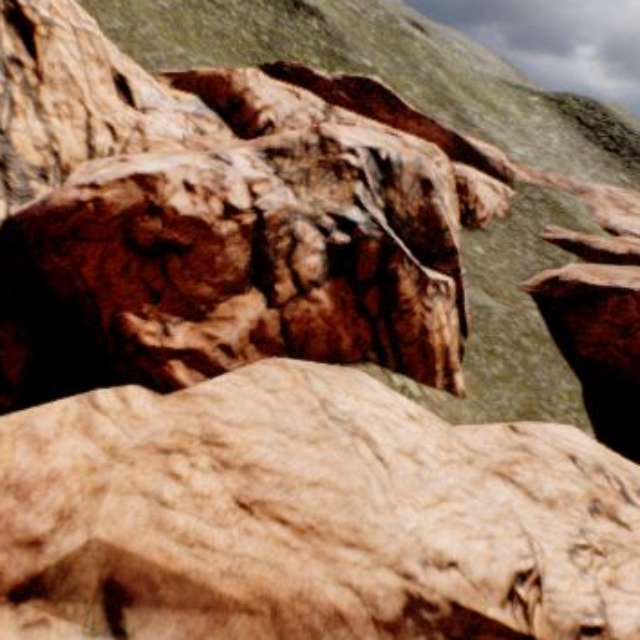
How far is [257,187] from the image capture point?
16.4 metres

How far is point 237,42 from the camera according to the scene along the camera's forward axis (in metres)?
38.3

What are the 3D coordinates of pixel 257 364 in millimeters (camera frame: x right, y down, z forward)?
(-1586, 1063, 14721)

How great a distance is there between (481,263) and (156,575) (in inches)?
928

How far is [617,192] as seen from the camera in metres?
46.0

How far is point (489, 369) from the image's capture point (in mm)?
22754

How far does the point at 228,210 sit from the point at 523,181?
1159 inches

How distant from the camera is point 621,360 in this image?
25763 millimetres

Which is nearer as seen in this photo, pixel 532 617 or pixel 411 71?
pixel 532 617

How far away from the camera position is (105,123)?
1908 cm

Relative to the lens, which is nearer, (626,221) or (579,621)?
(579,621)

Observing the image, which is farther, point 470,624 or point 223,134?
point 223,134

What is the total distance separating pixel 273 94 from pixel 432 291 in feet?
46.3

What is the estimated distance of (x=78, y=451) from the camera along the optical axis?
1123cm

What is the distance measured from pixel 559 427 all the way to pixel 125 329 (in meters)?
13.1

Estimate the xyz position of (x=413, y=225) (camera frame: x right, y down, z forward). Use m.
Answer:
(3.24, -3.39, 20.07)

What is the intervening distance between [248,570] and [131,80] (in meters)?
19.0

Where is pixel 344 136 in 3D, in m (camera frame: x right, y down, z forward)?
(0.85, -6.52, 19.99)

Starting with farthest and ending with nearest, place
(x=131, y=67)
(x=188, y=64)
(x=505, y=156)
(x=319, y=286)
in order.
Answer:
1. (x=505, y=156)
2. (x=188, y=64)
3. (x=131, y=67)
4. (x=319, y=286)

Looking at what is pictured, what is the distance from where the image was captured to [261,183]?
16.6 m

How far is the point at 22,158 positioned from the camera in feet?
52.3

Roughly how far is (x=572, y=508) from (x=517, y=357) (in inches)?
416

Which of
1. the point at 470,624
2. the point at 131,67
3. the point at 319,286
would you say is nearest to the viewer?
the point at 470,624
